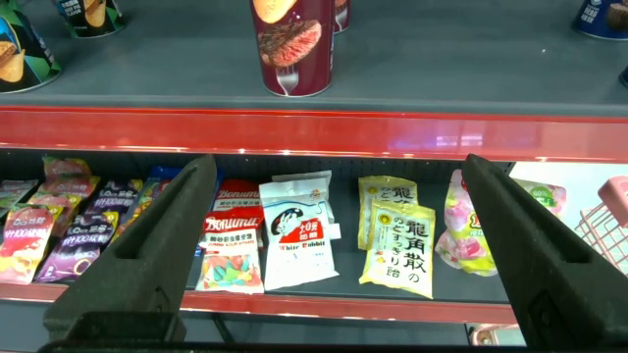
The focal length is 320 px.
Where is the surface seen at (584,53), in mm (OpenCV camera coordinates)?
(290, -130, 334)

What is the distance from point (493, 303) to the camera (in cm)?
58.0

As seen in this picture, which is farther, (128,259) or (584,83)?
(584,83)

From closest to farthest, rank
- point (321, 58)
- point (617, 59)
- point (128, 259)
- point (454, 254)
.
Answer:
point (128, 259)
point (321, 58)
point (617, 59)
point (454, 254)

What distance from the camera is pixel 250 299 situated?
0.589 meters

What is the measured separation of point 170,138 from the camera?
0.285 m

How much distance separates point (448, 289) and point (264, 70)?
530mm

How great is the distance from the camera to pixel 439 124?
26.8 cm

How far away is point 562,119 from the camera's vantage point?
0.265m

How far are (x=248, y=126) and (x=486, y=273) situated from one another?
1.848ft

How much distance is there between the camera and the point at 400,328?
900mm

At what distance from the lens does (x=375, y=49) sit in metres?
0.340

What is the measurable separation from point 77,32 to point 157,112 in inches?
8.44

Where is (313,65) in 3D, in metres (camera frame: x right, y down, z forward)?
(0.003, -0.089, 0.255)

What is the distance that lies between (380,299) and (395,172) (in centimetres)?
30.0

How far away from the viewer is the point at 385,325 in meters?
0.908

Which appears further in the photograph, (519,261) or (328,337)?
(328,337)

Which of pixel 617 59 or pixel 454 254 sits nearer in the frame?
pixel 617 59

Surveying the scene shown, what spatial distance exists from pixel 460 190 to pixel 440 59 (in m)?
0.277

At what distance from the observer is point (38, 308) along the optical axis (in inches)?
38.24

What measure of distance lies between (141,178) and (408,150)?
0.710 meters

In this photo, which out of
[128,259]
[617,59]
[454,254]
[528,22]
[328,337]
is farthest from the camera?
[328,337]

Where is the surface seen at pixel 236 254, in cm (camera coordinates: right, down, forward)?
(-14.0, 15.0, 61.5)
